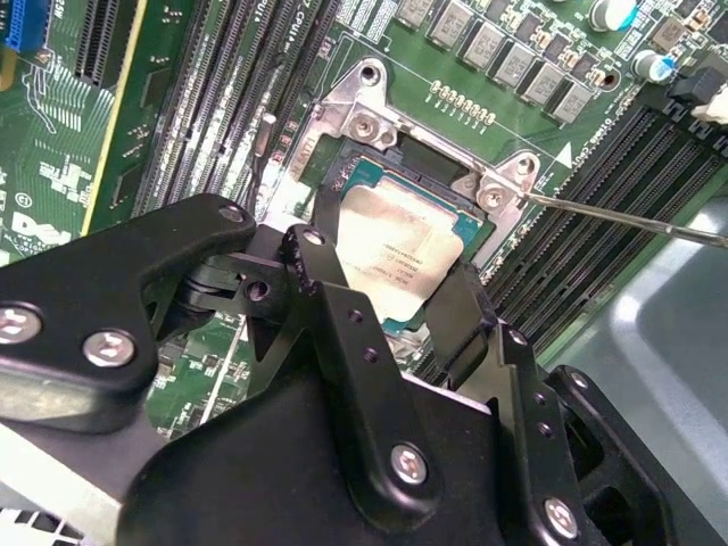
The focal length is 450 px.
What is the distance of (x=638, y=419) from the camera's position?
145 mm

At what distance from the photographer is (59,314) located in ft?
0.203

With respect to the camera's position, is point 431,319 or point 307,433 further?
point 431,319

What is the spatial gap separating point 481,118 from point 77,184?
0.432 ft

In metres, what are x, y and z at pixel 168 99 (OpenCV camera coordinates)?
(-0.057, -0.050, 0.131)

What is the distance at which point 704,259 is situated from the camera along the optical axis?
0.495 ft

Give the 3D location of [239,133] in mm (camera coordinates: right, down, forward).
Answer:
(-38, -42, 137)

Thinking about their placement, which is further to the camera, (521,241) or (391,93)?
(521,241)

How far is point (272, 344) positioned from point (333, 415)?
4.1 cm

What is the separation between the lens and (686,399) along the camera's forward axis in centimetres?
13.5

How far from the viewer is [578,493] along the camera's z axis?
0.246 ft

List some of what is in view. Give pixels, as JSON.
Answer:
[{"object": "thin lever", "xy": [638, 216]}]

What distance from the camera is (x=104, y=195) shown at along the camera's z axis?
0.118 metres

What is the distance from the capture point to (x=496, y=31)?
119 millimetres

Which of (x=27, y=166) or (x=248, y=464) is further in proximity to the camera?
(x=27, y=166)

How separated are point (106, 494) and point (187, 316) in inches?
2.09

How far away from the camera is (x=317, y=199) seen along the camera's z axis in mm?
141
